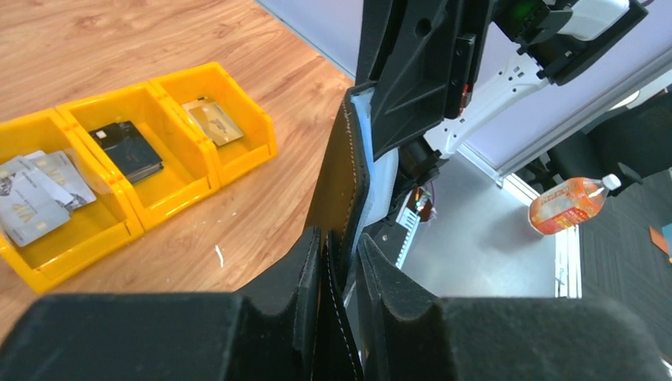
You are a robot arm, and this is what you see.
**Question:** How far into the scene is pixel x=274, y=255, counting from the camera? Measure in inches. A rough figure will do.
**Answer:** approximately 21 inches

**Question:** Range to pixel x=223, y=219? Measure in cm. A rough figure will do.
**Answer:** approximately 52 centimetres

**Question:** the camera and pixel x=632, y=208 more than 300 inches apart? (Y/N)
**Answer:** N

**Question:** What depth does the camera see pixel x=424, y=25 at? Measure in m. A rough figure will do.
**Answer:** approximately 0.17 metres

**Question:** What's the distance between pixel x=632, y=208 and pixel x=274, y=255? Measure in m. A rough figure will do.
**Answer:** approximately 4.03 metres

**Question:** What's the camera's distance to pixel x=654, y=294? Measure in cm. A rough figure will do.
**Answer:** approximately 266 centimetres

